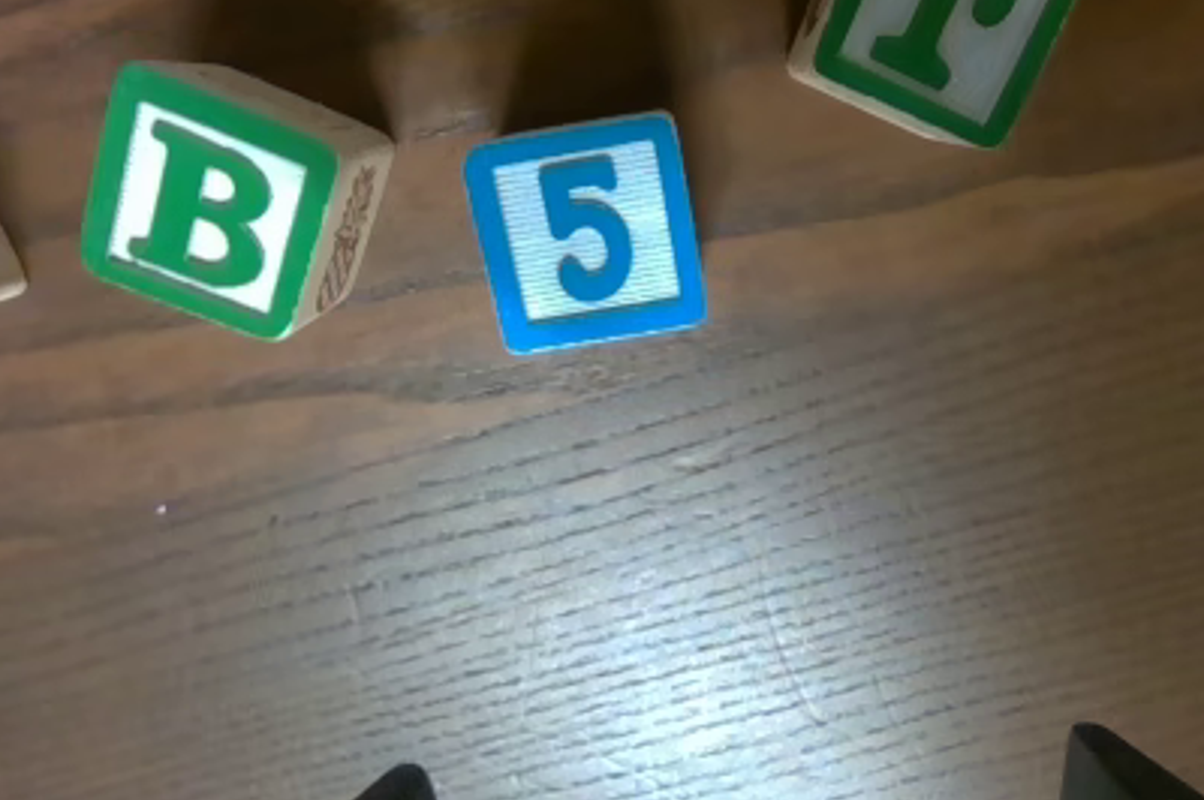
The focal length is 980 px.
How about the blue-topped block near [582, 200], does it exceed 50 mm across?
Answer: Nope.
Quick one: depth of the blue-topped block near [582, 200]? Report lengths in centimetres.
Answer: 13.5
